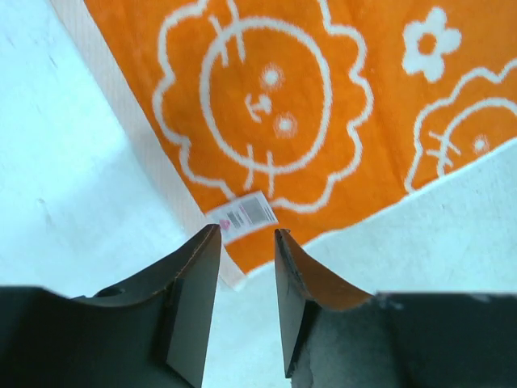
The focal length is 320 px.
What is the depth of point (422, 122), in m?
0.25
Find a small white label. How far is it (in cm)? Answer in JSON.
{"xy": [248, 213], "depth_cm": 24.6}
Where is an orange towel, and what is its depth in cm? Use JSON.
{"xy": [331, 107], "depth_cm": 23.2}
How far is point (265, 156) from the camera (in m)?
0.23
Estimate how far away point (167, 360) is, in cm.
6.8
